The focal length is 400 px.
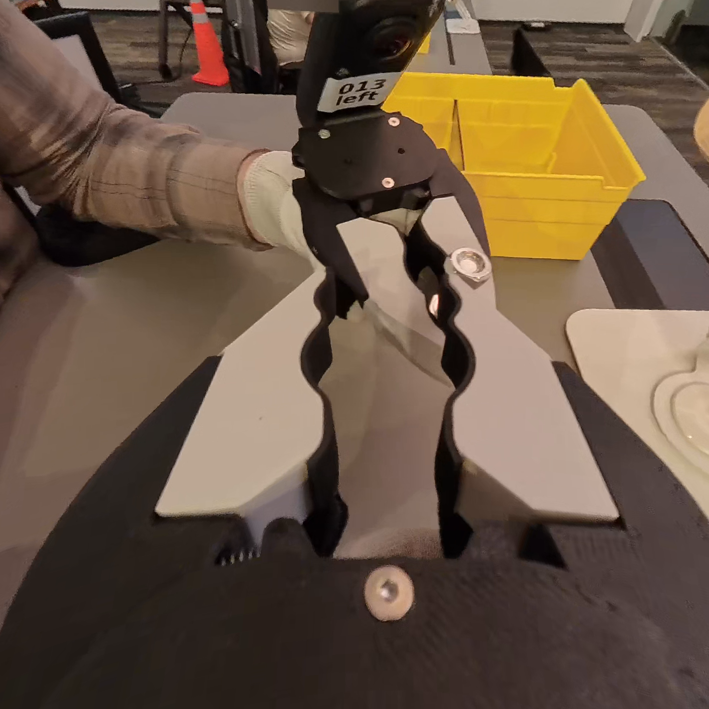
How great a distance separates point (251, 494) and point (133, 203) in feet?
1.20

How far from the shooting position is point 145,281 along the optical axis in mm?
404

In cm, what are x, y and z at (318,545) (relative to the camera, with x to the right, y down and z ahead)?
(-2.0, 11.5, 26.4)

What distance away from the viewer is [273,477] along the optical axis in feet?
0.23

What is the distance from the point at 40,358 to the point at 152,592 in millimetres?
379

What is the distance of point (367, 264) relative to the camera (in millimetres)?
185

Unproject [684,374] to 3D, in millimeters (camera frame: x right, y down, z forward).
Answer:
(265, 16, 304)

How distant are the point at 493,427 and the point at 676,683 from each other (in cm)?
4.0

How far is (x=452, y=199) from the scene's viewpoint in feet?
0.66

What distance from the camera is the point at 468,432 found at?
0.248 ft

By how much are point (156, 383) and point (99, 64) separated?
2.182ft

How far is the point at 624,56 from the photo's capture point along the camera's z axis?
342.3 cm

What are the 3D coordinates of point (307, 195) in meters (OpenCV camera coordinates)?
(-0.022, -0.080, 0.196)

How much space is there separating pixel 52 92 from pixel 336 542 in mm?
410

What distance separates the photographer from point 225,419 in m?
0.08

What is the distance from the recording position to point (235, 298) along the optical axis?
38.7 cm

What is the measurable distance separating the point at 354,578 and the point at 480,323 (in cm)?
6.9

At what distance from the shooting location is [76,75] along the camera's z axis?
34.5 centimetres
